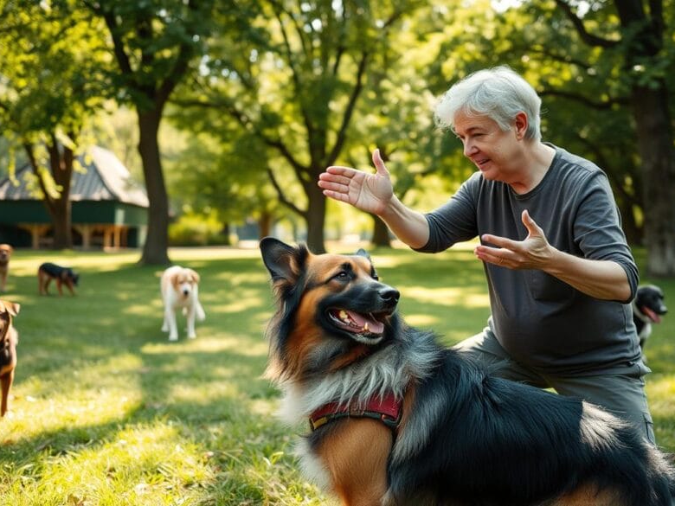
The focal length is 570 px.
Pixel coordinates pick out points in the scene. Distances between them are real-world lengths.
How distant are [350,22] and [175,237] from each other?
33.0 m

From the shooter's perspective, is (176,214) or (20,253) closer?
(20,253)

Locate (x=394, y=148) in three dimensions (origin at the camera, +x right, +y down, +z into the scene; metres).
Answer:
(3.28, -6.04, 32.94)

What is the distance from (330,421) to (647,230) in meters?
18.7

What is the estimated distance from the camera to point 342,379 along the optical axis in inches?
121

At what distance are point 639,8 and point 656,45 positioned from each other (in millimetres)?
1625

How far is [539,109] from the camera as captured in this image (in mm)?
3465

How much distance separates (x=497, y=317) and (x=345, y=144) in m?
29.4

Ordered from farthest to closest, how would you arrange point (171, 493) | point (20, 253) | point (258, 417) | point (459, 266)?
1. point (20, 253)
2. point (459, 266)
3. point (258, 417)
4. point (171, 493)

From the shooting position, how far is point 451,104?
3.48m

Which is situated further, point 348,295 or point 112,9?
point 112,9

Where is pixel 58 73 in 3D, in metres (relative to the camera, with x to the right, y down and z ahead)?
(-10.49, -6.77, 21.76)

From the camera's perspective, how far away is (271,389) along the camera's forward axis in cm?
692

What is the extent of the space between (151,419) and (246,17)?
18.4 meters

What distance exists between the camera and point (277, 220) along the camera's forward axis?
60995 millimetres

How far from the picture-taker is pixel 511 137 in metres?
3.35

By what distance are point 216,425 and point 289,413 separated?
2.58 metres

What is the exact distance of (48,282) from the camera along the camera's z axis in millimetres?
15308

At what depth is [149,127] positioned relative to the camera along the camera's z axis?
74.3 feet

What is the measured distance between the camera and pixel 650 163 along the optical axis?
59.3 ft

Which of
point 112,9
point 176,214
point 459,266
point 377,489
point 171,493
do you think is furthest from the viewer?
point 176,214

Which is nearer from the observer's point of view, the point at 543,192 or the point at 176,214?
the point at 543,192

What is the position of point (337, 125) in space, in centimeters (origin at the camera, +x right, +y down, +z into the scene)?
(3, -653, 2941)
